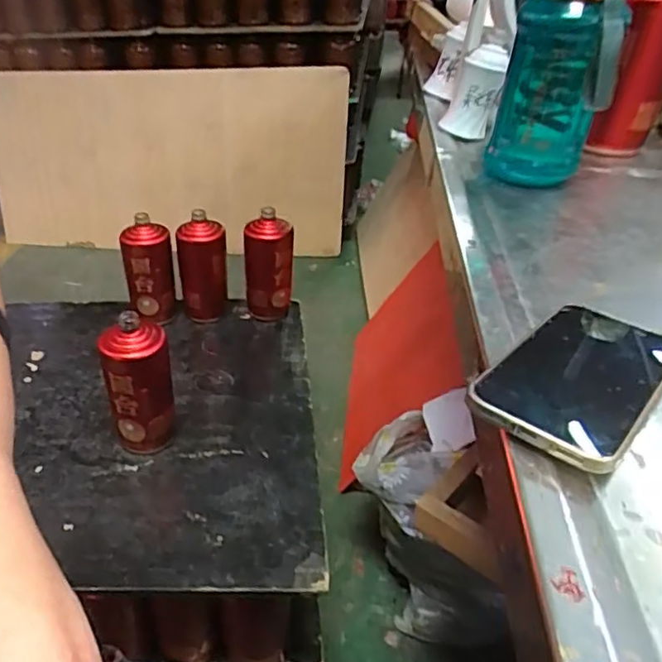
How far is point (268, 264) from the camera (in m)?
0.970
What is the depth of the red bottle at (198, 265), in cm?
100.9
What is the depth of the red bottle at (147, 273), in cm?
100.2
